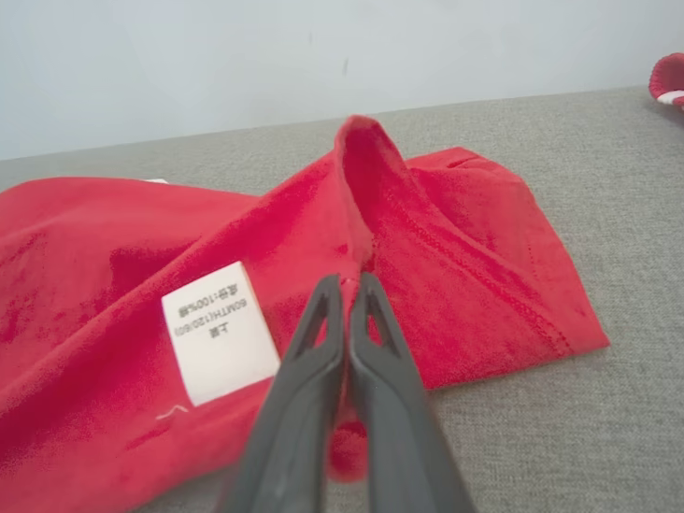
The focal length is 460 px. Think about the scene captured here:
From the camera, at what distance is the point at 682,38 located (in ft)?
1.418

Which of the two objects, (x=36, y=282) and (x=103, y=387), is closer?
(x=103, y=387)

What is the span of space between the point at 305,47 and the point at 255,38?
5.8cm

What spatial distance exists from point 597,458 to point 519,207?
0.107 metres

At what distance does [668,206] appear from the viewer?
21.0cm

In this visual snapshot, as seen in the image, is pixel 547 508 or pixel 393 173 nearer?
pixel 547 508

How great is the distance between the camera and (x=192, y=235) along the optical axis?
191mm

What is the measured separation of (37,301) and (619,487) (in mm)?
220

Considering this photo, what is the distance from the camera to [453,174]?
0.678 feet

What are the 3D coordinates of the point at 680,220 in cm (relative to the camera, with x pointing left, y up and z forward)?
(-15.6, 1.7, 20.0)

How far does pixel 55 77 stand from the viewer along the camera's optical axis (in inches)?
24.09

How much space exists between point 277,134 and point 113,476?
0.305 metres

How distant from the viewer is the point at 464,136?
31.2cm

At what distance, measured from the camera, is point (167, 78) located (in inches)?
22.85

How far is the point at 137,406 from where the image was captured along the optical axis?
0.518 feet

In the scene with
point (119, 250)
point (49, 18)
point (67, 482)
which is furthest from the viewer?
point (49, 18)

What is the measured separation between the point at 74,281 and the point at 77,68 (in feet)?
1.735

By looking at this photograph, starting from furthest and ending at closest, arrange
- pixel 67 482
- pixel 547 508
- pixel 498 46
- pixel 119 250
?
pixel 498 46
pixel 119 250
pixel 67 482
pixel 547 508

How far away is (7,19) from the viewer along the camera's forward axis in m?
0.578

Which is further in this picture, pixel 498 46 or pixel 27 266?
pixel 498 46

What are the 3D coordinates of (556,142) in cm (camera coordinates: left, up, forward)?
(-13.3, 7.1, 27.8)

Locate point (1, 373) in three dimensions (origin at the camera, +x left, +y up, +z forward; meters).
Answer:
(0.132, -0.046, 0.180)

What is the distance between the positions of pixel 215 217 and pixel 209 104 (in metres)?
0.437
